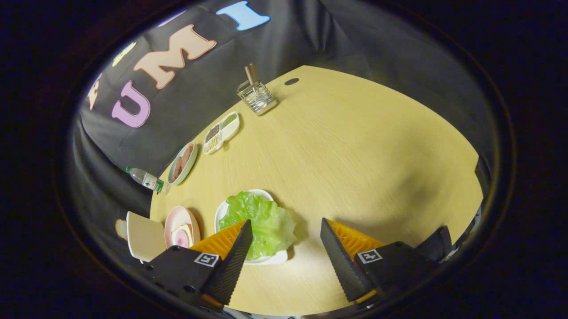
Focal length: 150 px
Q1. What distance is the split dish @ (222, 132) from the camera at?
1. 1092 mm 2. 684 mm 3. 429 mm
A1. 3

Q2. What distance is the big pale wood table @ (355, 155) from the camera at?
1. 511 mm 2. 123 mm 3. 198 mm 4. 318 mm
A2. 3

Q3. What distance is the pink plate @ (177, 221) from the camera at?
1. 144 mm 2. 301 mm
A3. 2

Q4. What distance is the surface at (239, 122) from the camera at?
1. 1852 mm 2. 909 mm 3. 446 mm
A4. 3

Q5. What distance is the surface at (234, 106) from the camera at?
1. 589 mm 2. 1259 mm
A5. 1

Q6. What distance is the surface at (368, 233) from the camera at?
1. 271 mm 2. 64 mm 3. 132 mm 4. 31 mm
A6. 3

